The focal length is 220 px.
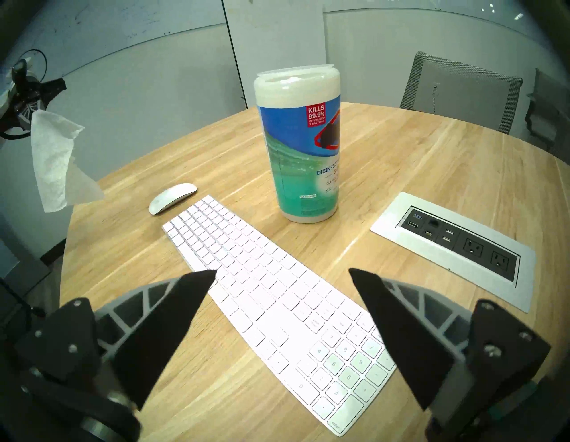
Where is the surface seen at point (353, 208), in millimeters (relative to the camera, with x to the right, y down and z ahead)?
(124, -13, 369)

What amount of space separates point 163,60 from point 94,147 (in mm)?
867

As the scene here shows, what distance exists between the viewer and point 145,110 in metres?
1.59

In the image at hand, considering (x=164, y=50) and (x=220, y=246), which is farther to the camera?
(x=164, y=50)

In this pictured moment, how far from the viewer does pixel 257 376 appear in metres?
0.20

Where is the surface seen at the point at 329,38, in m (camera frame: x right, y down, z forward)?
(0.549, -2.026, 2.211)

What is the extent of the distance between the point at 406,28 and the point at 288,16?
1.13m

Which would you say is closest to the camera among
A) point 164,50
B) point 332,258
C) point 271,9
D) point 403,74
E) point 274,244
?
point 332,258

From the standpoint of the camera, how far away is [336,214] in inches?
14.31

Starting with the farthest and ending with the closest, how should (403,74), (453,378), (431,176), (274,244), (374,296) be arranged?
(403,74), (431,176), (274,244), (374,296), (453,378)

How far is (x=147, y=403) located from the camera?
0.19m

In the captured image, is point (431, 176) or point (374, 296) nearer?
point (374, 296)

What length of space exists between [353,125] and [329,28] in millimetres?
2403

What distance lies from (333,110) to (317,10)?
2.61 metres

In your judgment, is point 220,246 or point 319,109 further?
point 220,246

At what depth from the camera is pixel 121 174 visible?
0.64 metres

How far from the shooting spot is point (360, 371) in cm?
18.9

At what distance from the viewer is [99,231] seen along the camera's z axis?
43.4 centimetres

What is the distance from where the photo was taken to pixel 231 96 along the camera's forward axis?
2.02 m

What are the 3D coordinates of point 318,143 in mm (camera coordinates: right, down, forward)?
(45, -89, 263)

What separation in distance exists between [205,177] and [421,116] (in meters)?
0.69

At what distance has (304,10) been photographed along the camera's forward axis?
1819mm

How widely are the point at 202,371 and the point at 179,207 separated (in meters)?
0.32
